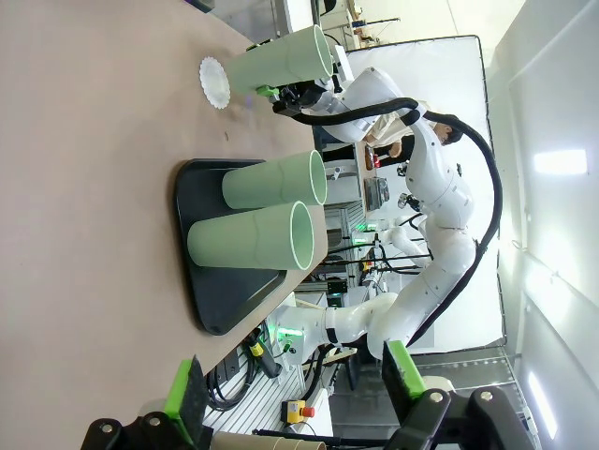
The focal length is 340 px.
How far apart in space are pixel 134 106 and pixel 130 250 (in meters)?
0.173

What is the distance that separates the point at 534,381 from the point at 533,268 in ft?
4.889

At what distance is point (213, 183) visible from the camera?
1.708 ft

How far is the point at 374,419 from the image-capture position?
115.25 inches

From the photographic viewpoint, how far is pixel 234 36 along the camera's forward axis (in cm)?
64.0

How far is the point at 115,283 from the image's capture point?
1.064 ft

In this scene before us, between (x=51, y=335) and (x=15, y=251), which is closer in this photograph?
(x=15, y=251)

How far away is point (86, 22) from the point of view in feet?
0.882

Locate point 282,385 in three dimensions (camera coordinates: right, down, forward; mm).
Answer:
(-35, 456, 945)

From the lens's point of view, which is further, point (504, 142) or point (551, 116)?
point (504, 142)

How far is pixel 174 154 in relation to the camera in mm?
441

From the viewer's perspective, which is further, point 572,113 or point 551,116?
point 551,116

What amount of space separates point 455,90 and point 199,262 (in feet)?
13.099

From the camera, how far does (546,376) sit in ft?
10.084

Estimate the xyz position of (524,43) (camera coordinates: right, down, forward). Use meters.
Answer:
(2.917, -2.386, 3.098)

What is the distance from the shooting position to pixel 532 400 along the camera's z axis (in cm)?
321.6

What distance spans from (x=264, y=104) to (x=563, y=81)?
3.678 m
